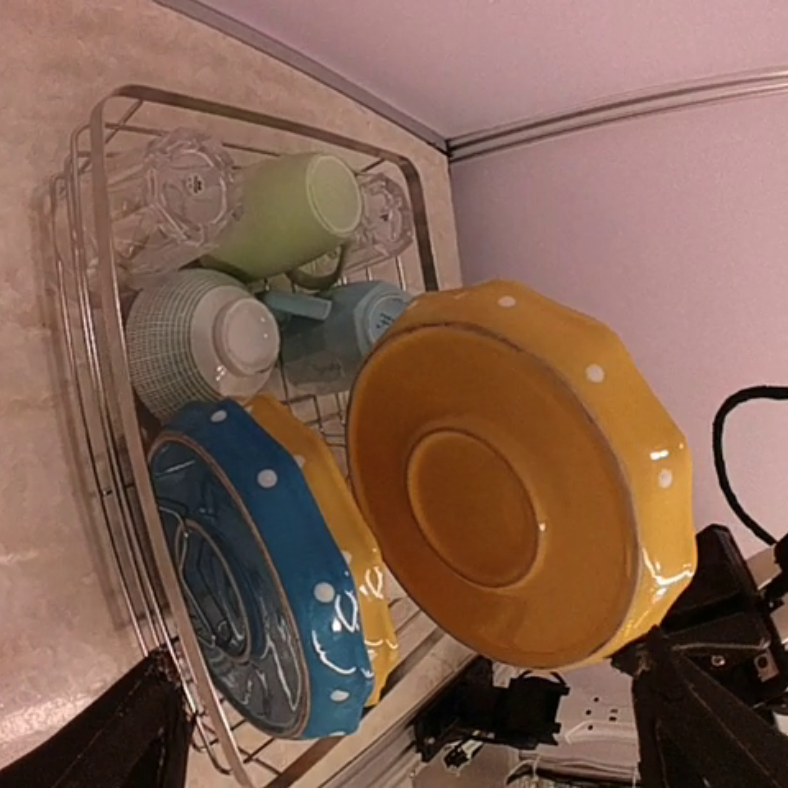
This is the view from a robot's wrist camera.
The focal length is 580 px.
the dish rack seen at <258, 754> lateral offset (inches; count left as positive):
4.6
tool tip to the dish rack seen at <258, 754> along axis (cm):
17.3
